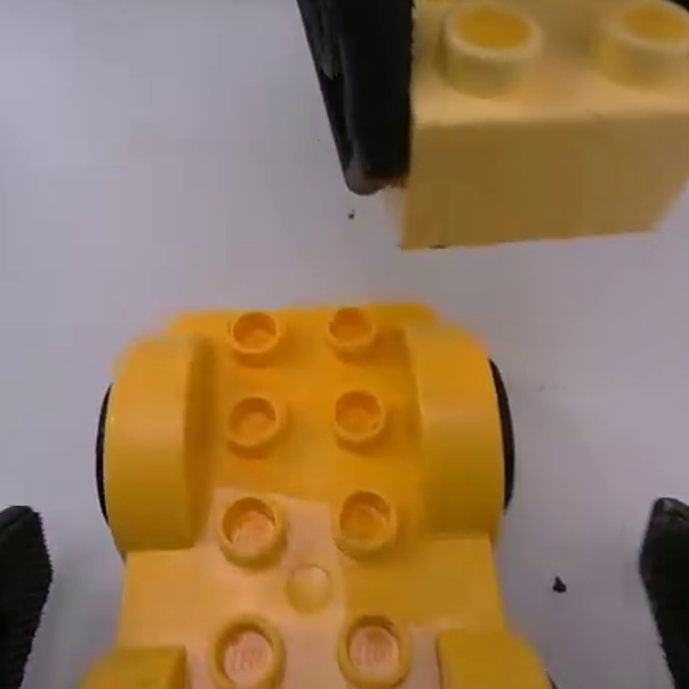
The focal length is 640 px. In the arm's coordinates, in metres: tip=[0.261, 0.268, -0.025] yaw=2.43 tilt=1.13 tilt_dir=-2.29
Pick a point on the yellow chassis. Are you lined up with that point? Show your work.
Yellow chassis: pixel (303, 411)
Where the gripper would land, going straight down: (342, 539)
Gap right in the image ~ -0.006 m
Gap up in the image ~ 0.017 m
Image right, in the arm's axes = (cos(yaw), sin(yaw)) = (cos(2.43), sin(2.43)) = (-0.757, 0.653)
Image up, in the arm's axes = (-sin(yaw), cos(yaw)) = (-0.653, -0.757)
Move = gap right * image right + gap up * image up = -0.006 * (-0.757, 0.653) + 0.017 * (-0.653, -0.757) = (-0.007, -0.017) m
New position = tip + move = (0.261, 0.268) + (-0.007, -0.017) = (0.254, 0.251) m
Length of the move = sqrt((-0.007)**2 + (-0.017)**2) = 0.018 m
Lined up (within 0.02 m)? 0.018 < 0.02, so yes
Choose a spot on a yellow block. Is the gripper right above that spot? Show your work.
Yellow block: pixel (547, 133)
Where the gripper would land, going straight down: (342, 539)
Gap right in the image ~ 0.021 m
Gap up in the image ~ 0.020 m
Image right, in the arm's axes = (cos(yaw), sin(yaw)) = (cos(2.43), sin(2.43)) = (-0.757, 0.653)
Image up, in the arm's axes = (-sin(yaw), cos(yaw)) = (-0.653, -0.757)
Move = gap right * image right + gap up * image up = 0.021 * (-0.757, 0.653) + 0.020 * (-0.653, -0.757) = (-0.029, -0.001) m
New position = tip + move = (0.261, 0.268) + (-0.029, -0.001) = (0.232, 0.267) m
Length of the move = sqrt((-0.029)**2 + (-0.001)**2) = 0.029 m
Lined up (within 0.02 m)? 0.029 >= 0.02, so no
